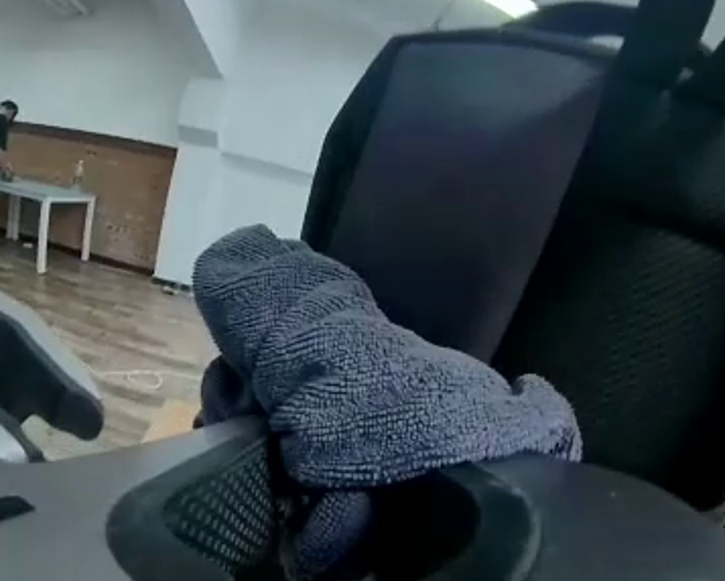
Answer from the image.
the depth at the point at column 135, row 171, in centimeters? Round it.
251 cm
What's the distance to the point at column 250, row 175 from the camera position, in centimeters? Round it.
280 cm
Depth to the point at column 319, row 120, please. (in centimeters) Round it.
277 cm
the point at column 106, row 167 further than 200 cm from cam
yes
